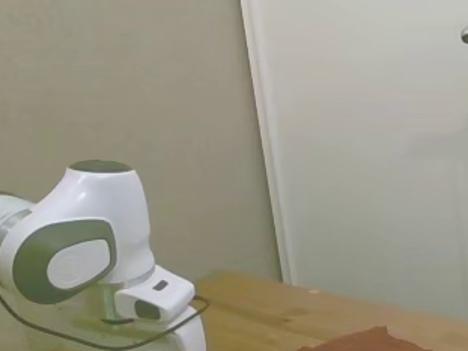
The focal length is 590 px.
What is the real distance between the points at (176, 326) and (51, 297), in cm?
14.6
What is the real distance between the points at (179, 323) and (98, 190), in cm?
17.9
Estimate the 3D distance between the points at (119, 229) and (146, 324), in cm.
12.0
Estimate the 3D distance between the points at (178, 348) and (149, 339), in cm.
4.0
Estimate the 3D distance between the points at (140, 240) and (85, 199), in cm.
8.3
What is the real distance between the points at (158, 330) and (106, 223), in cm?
15.4
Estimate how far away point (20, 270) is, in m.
0.573
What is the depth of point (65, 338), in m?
0.760
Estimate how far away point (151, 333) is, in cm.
71.1
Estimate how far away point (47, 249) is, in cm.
57.8
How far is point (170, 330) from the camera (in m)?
0.685
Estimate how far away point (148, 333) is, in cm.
71.3
